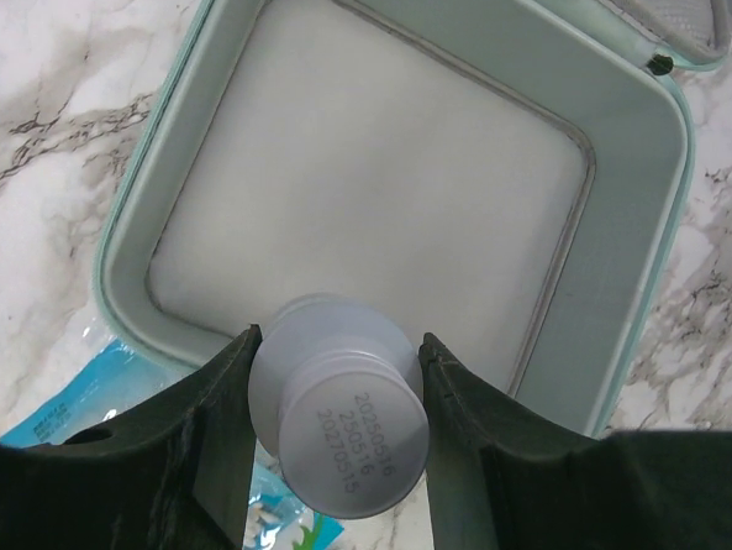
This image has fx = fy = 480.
When you look at this photo, can you tell me which of the two, the spot at pixel 706,366 or the spot at pixel 409,372, is positioned farther away from the camera that took it?
A) the spot at pixel 409,372 B) the spot at pixel 706,366
Answer: B
how far the spot at pixel 521,304 from the spot at pixel 309,258
A) 0.145 m B) 0.082 m
Answer: A
How far does the spot at pixel 309,258 lie from the point of view of this shot?
A) 0.285 m B) 0.400 m
Answer: A
